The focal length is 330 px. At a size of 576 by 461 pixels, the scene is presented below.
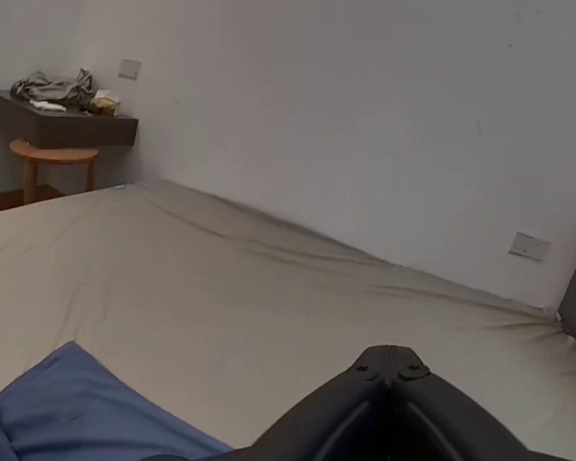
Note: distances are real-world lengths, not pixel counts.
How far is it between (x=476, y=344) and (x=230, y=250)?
0.831m

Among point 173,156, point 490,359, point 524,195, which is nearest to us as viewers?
point 490,359

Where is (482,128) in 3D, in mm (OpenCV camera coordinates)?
(745, -409, 1079)

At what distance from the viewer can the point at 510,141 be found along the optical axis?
3.439 feet

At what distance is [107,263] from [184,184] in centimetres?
85.4

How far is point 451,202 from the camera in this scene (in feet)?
3.904

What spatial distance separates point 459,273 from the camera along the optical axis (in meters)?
1.242

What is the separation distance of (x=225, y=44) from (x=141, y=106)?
0.582 m

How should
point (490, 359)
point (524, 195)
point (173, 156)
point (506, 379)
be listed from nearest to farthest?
point (506, 379), point (490, 359), point (524, 195), point (173, 156)

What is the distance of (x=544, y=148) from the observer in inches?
39.28

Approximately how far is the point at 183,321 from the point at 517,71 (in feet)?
4.680

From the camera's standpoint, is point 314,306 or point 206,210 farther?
point 206,210

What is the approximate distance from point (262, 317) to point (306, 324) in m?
0.110

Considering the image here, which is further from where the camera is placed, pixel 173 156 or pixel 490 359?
pixel 173 156

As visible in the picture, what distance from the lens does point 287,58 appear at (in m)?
1.300

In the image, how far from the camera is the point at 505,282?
1.175m

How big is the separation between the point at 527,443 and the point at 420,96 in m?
1.214

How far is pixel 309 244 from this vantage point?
128.9cm

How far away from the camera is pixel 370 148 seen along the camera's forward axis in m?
1.260

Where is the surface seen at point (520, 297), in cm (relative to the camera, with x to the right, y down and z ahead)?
(99.5, 31.6, 116.2)

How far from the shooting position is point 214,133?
1.497m

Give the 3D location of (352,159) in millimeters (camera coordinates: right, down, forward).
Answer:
(256, -288, 1297)

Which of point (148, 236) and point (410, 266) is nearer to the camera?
point (148, 236)
